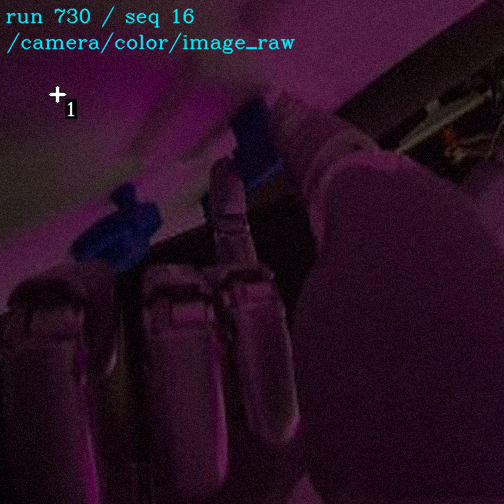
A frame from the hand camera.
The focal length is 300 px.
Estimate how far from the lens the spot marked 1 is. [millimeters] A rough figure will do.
71 millimetres

